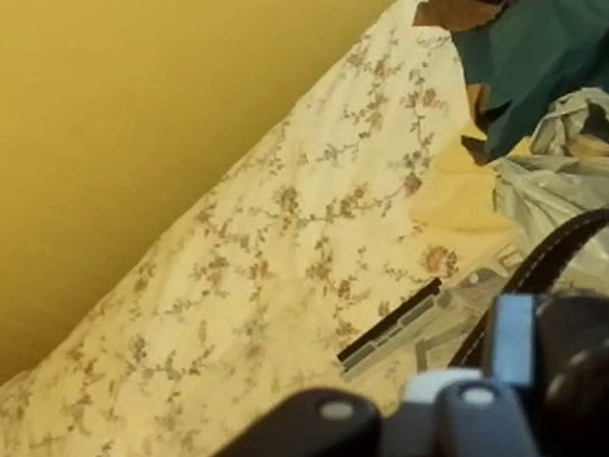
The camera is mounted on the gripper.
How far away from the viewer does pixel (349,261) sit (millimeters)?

around 1267 mm

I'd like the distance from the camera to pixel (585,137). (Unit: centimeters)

around 69.8 cm

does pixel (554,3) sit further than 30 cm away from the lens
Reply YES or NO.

YES

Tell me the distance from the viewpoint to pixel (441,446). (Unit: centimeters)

around 11.7 cm

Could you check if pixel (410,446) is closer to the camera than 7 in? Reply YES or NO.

YES

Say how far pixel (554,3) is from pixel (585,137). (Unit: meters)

around 0.105 m

